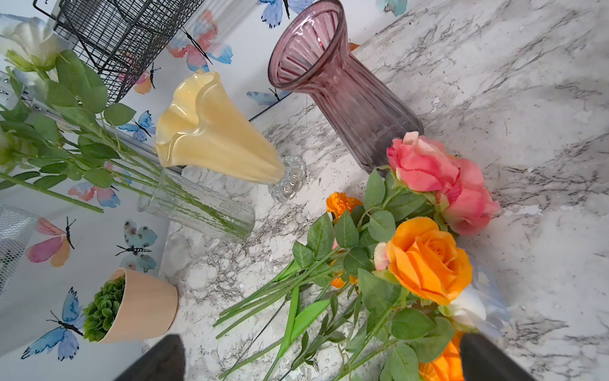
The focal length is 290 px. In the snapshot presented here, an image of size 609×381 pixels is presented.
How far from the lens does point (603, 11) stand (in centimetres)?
31.0

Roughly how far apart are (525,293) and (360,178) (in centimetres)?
24.7

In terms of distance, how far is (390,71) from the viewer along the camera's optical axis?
0.496 m

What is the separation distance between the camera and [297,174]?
0.540m

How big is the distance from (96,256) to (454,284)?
32.83 inches

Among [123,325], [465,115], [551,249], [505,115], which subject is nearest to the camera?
[551,249]

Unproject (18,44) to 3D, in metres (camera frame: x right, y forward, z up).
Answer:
(-0.327, 0.343, 0.156)

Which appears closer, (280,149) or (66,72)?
(66,72)

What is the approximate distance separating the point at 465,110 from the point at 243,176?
0.339 meters

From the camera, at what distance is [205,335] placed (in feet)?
1.847

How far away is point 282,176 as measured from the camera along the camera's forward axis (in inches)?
20.89

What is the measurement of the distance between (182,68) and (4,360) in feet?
2.150

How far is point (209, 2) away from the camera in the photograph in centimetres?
55.4

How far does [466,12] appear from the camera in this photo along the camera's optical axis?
1.421ft

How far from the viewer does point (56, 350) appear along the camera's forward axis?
649 mm

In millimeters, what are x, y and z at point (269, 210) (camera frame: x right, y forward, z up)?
(-67, 572, -37)

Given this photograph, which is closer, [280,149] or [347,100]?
[347,100]

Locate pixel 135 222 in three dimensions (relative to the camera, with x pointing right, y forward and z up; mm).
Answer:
(-481, 845, -84)

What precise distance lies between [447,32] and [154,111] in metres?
0.706

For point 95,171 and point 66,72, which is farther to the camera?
point 95,171

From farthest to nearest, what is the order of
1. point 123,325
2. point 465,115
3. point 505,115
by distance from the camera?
point 123,325 > point 465,115 > point 505,115

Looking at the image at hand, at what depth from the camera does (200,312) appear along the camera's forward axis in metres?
0.599
